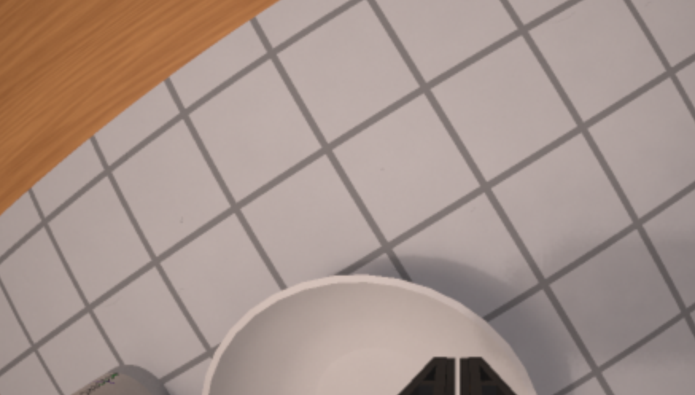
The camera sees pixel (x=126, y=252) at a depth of 11.8 inches.
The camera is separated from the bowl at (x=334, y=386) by 11.0 inches.
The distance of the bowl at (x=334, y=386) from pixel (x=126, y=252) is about 5.1 inches.
